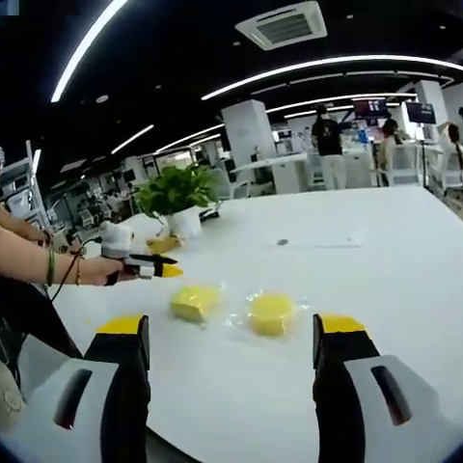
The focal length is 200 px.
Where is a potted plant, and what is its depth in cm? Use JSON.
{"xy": [170, 197], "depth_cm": 74.2}
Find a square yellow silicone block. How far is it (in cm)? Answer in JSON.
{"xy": [194, 303], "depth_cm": 40.0}
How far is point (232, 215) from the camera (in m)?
1.046
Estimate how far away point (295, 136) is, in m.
5.229
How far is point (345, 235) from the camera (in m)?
0.555
